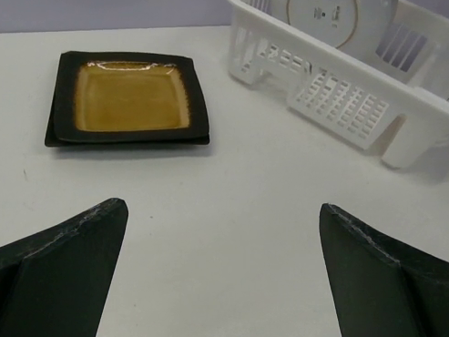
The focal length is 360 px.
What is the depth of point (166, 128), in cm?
48.6
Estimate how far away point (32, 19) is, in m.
0.594
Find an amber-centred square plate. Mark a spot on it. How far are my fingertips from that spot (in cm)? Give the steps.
Where the fingertips would meet: at (220, 210), depth ≈ 14.9 cm
Amber-centred square plate: at (114, 97), depth ≈ 51.4 cm
Forward = object depth - fingertip depth = 51.4 - 14.9 = 36.5 cm
Right of the fingertips ≈ -16.8 cm
Down from the fingertips ≈ -12.1 cm
Straight-line distance = sqrt(forward^2 + right^2 + down^2) = sqrt(36.5^2 + (-16.8)^2 + (-12.1)^2) = 42.0 cm
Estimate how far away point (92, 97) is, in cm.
50.4
